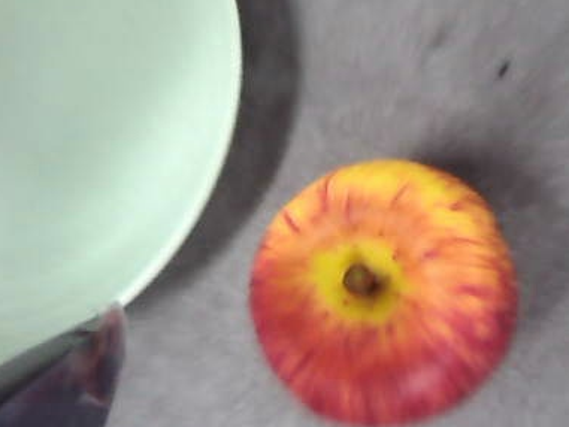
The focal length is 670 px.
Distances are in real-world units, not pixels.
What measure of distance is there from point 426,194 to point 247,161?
97 millimetres

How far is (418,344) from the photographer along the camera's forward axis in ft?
0.504

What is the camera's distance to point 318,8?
0.244m

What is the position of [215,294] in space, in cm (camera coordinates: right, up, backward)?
(-2.4, -2.9, -24.1)

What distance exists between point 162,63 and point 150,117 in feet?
0.068

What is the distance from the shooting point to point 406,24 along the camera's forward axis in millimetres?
233

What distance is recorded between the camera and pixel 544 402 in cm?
20.3

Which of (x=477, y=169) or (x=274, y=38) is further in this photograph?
(x=274, y=38)

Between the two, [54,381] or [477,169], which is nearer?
[54,381]

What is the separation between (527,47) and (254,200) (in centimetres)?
10.8

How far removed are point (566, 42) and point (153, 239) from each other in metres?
0.155

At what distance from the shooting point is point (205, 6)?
24.2cm

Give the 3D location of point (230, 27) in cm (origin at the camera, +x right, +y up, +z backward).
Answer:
(-1.8, 6.3, -23.0)

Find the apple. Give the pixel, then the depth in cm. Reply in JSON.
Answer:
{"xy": [383, 288], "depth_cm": 16.2}

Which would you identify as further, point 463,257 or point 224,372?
point 224,372

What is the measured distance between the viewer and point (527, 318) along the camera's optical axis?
0.208m

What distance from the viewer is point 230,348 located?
0.237 m

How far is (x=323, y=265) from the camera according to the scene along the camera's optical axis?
6.58 inches
